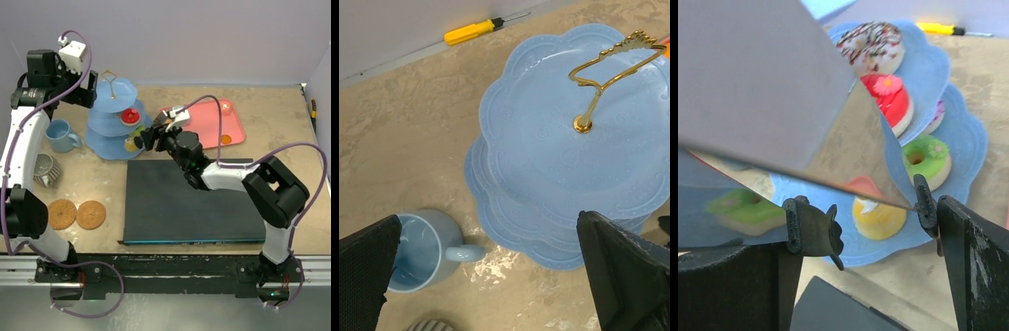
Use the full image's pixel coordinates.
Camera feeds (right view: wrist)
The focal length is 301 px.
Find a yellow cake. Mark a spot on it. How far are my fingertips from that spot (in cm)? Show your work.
Where the fingertips would meet: at (873, 201), depth ≈ 15.0 cm
Yellow cake: at (879, 217), depth ≈ 28.0 cm
Ahead = object depth − fingertip depth = 28.0 − 15.0 = 13.0 cm
Right of the fingertips ≈ 0.4 cm
Down from the fingertips ≈ 2.8 cm
Straight-line distance = √(ahead² + right² + down²) = √(13.0² + 0.4² + 2.8²) = 13.3 cm
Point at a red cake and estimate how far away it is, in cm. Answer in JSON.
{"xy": [890, 100], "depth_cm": 21.9}
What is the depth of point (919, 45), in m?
0.275
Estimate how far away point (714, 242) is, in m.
0.077
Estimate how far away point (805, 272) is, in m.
0.309
